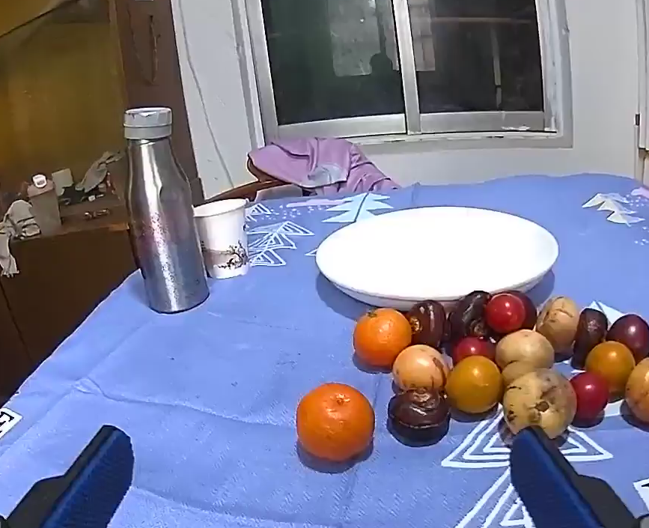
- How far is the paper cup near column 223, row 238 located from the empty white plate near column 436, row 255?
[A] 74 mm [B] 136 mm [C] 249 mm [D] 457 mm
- C
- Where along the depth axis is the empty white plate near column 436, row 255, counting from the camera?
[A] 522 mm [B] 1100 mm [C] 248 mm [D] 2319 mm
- A
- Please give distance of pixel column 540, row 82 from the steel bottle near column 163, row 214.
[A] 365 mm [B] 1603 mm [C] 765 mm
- B
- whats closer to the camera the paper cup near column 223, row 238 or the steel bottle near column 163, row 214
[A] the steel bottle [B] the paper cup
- A
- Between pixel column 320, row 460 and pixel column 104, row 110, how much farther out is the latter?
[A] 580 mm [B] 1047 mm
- B
